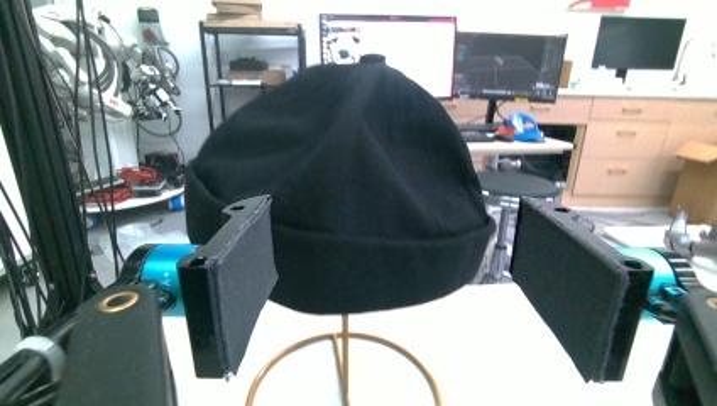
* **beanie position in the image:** (345, 188)
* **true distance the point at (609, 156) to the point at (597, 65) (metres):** 0.726
